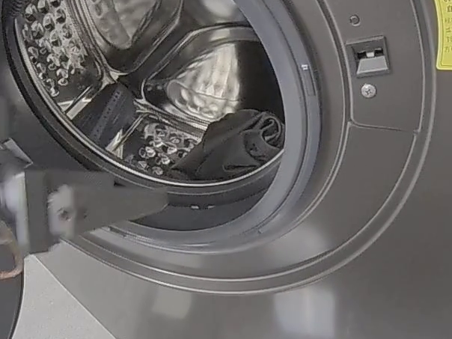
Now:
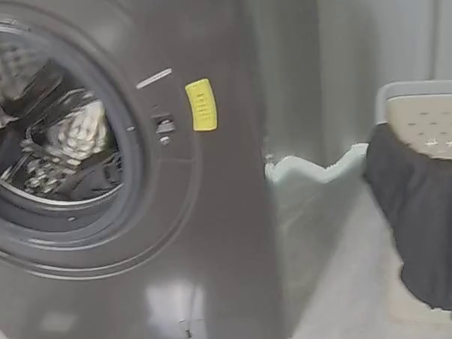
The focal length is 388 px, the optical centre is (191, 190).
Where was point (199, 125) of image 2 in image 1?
[445, 60]
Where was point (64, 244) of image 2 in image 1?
[189, 245]
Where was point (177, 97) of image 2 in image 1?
[403, 3]
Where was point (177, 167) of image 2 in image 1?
[384, 138]
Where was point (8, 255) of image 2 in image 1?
[111, 252]
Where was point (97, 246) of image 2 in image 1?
[234, 253]
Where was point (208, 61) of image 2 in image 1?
out of view
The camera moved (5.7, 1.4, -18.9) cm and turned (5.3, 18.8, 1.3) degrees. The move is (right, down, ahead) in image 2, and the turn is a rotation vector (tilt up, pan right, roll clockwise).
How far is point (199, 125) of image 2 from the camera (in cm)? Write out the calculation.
In image 1: (445, 60)
Lens distortion: too large to triangulate
Estimated depth: about 40.3 cm
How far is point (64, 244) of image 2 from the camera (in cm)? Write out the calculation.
In image 1: (189, 245)
Lens distortion: small
Corrected for the turn = (189, 245) rotated by (-5.3, -18.8, -1.3) degrees = (57, 288)
Disparity in y = 288 - 244 = 44 px
Pixels from centre = 288 - 190 = 98 px
Depth = (focal length * move down - pixels from centre * move ahead) / disparity = (388 * 1.4 - 98 * (-18.9)) / 44 = (543.2 - (-1852.2)) / 44 = 2395.4 / 44 = 54.4 cm
